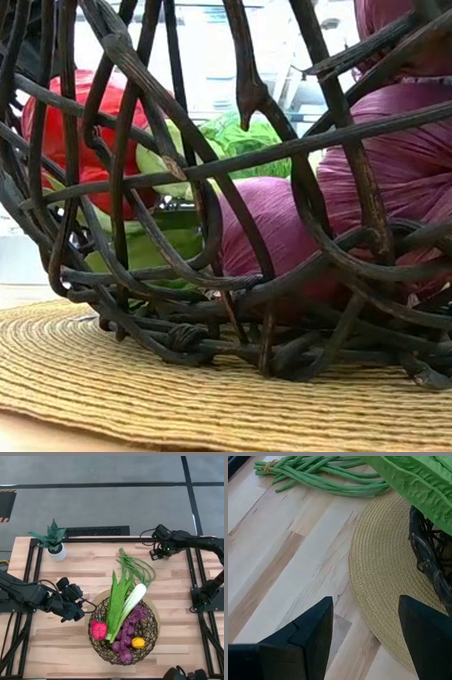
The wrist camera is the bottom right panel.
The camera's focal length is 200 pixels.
(1) Where does the beans at (322, 483) sit relative to the end effector, in its frame, along all three axes? I need it in centimetres.
Solution: 5.4 cm to the left, then 8.0 cm up, then 29.4 cm forward
